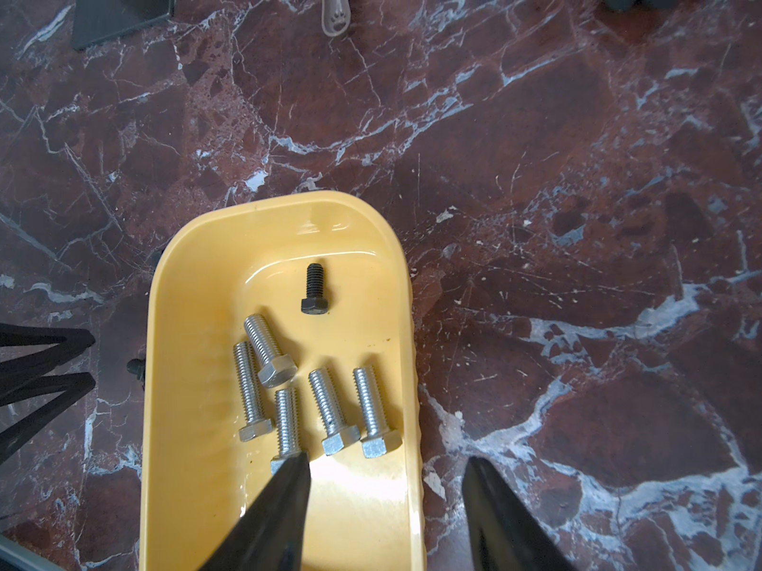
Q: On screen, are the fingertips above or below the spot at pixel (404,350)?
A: The fingertips appear below the spot at pixel (404,350) in the image.
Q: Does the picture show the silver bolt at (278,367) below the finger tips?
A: No.
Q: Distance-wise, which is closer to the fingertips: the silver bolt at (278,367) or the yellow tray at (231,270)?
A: The silver bolt.
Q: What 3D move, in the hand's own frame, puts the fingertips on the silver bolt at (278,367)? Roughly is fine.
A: Measured from the fingertips in gripper coordinates, the silver bolt at (278,367) lies 7 centimetres to the left, 5 centimetres down and 11 centimetres forward.
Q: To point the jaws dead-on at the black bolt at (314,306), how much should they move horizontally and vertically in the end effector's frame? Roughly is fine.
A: In the gripper's own frame, pointing the fingers straight at the black bolt at (314,306) calls for a shift of 5 centimetres to the left and 2 centimetres down.
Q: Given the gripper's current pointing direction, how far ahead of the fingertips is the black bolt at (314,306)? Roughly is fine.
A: Looks like 13 centimetres.
